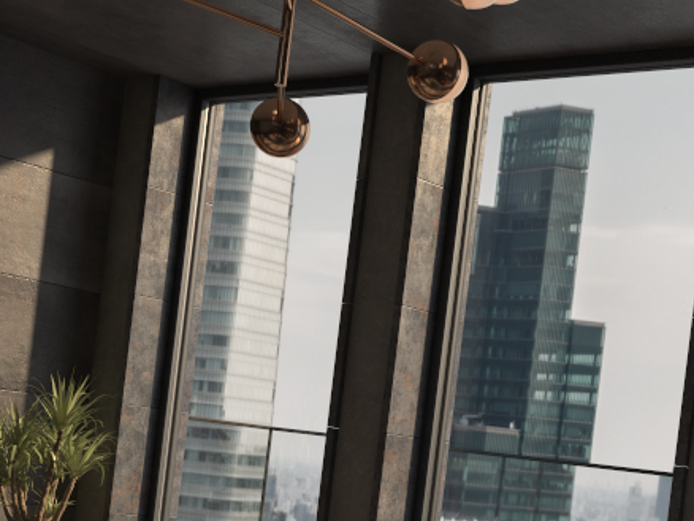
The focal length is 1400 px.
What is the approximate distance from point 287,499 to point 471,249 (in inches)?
65.3

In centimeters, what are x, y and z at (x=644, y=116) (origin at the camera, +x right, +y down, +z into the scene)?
(131, -63, 623)

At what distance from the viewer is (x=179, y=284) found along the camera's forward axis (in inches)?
317

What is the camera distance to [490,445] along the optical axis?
645 cm

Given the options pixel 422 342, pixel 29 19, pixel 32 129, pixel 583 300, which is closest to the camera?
pixel 583 300

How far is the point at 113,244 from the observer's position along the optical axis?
8.12m

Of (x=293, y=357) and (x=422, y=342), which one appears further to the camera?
(x=293, y=357)

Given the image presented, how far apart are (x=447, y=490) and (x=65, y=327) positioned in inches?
99.5

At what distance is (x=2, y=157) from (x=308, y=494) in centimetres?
237

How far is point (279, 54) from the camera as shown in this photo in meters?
3.90

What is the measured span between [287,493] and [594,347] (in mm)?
1972

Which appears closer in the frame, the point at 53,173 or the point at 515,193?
the point at 515,193

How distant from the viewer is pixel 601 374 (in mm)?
6121

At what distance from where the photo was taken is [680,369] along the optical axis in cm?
586

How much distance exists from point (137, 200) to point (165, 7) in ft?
5.07

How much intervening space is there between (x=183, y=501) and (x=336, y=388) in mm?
1518

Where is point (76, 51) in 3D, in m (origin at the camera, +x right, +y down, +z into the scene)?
(-1.39, -1.06, 7.81)

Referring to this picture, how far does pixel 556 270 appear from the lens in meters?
6.39

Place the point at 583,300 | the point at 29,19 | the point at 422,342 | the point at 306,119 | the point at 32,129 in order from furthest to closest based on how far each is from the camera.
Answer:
the point at 32,129
the point at 29,19
the point at 422,342
the point at 583,300
the point at 306,119

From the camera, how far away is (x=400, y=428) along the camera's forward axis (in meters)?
6.57

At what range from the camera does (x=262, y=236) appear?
772cm

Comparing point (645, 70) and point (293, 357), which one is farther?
point (293, 357)

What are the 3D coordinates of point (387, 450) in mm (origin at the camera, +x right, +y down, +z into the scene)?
(182, 879, 6504)
